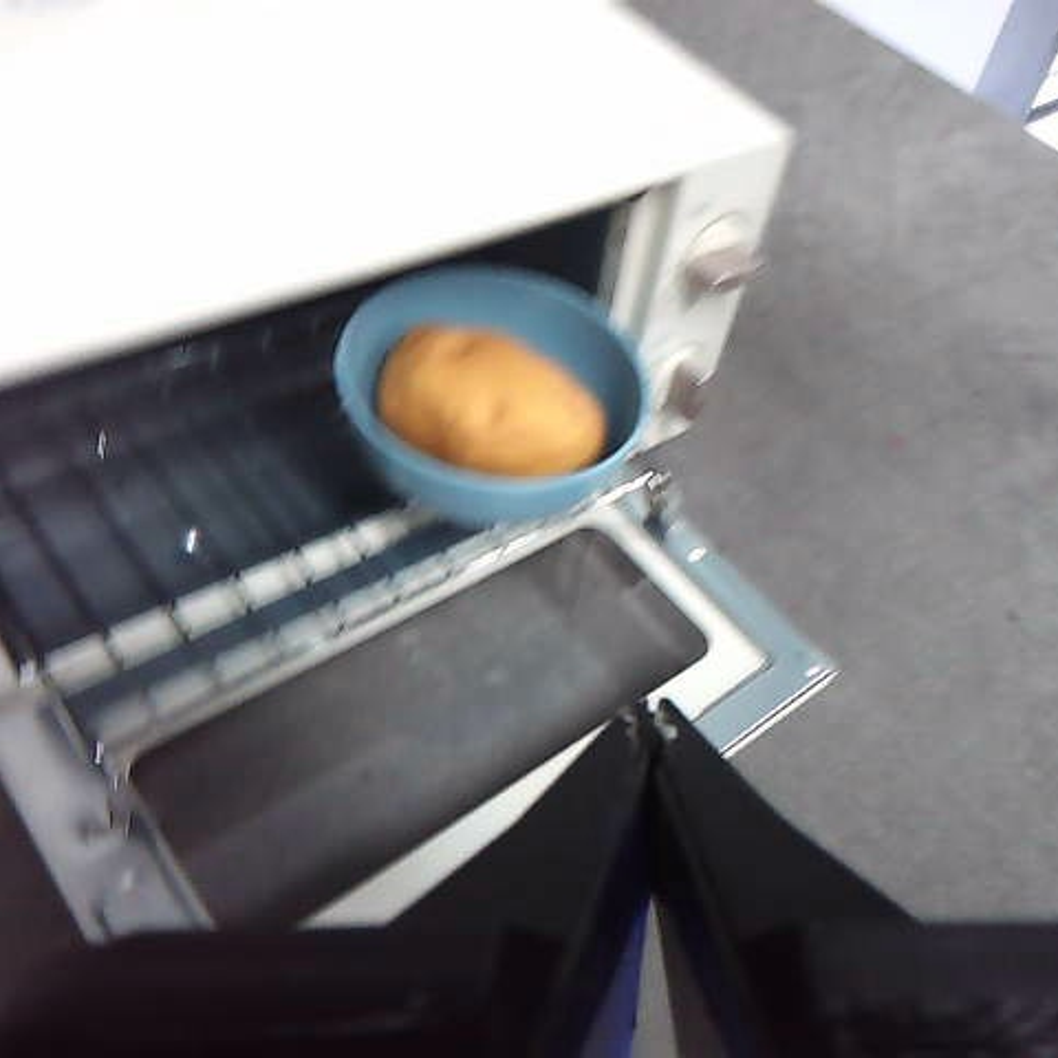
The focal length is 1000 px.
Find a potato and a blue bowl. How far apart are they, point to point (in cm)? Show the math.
Potato: pixel (468, 395), depth: about 39.4 cm
Blue bowl: pixel (547, 314), depth: about 42.9 cm
Offset across the image: about 4.8 cm
Depth offset = 42.9 - 39.4 = 3.5 cm
Straight-line distance = sqrt(offset across the image^2 + depth offset^2) = sqrt(4.8^2 + 3.5^2) = 5.9 cm
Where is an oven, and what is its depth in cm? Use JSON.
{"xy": [258, 693], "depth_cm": 43.5}
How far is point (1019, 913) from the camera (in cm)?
44.5
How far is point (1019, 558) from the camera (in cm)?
58.5
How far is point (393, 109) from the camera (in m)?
0.368
